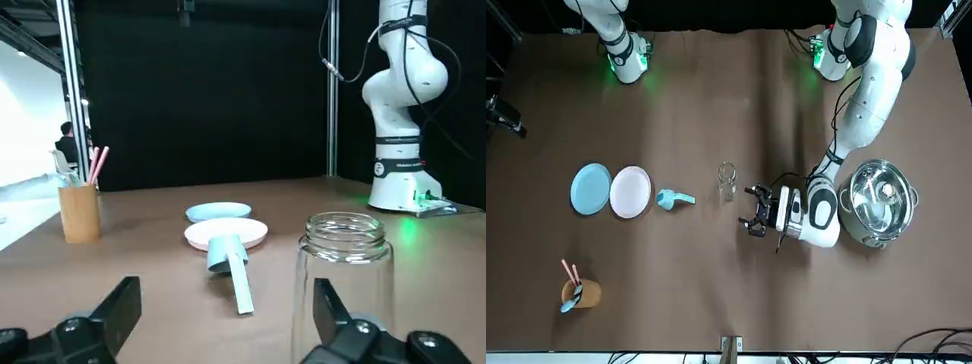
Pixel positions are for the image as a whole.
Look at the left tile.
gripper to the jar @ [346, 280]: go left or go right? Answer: Right.
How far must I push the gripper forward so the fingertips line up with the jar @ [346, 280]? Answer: 1.6 inches.
